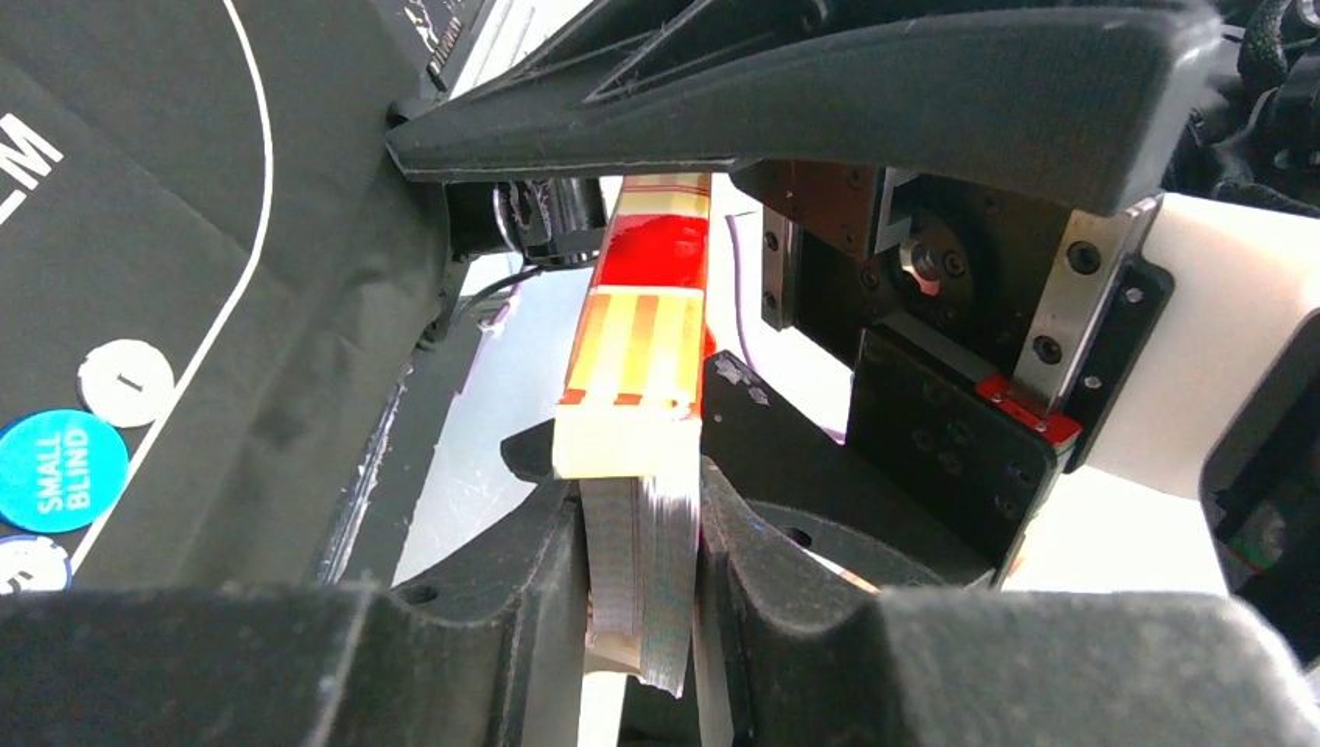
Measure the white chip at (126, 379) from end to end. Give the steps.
Actual size ≈ 3.9 cm
Edges: (126, 340), (126, 427)
Size in the image = 427 - 340 = 87 px
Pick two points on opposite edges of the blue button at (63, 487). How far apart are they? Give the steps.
Actual size ≈ 5.0 cm
Edges: (63, 410), (63, 531)
Size in the image = 531 - 410 = 121 px
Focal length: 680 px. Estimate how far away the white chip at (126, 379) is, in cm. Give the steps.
Depth = focal length × actual size / size in the image = 680 × 3.9 / 87 = 30.5 cm
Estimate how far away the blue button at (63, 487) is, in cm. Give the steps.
Depth = focal length × actual size / size in the image = 680 × 5.0 / 121 = 28.1 cm
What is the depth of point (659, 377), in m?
0.105
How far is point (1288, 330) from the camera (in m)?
0.102
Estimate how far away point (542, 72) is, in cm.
13.2
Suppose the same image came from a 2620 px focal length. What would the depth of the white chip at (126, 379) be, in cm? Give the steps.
Depth = focal length × actual size / size in the image = 2620 × 3.9 / 87 = 117.4 cm
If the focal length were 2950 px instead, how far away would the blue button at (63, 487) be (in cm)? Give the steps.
Depth = focal length × actual size / size in the image = 2950 × 5.0 / 121 = 121.9 cm
